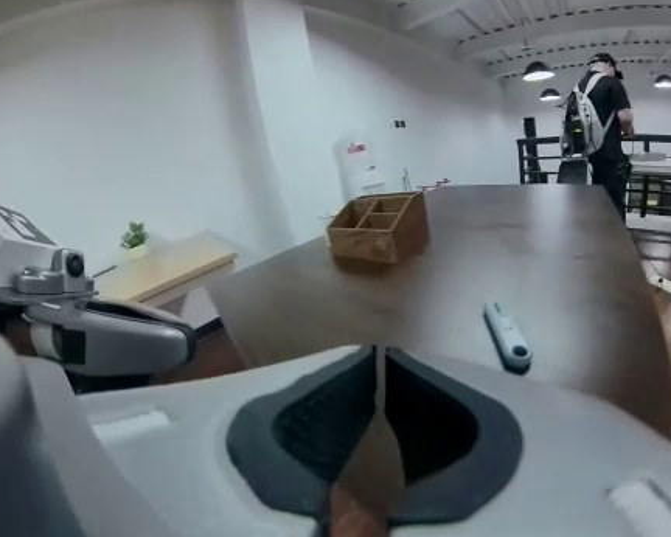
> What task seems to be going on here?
A robot or gripper seems to be working at a table, perhaps to handle the small items on it.
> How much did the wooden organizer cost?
I can't tell from the photo what the wooden organizer cost.
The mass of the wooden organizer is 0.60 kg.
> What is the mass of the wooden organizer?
The wooden organizer has a mass of 0.60 kg.
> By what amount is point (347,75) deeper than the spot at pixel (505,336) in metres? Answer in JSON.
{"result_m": 1.64}
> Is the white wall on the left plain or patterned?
The wall on the left is plain, with no pattern on it.
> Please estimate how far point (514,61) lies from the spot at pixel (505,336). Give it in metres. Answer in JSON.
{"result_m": 6.16}
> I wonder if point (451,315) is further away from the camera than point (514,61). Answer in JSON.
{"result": false}
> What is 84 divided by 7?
It is 12.
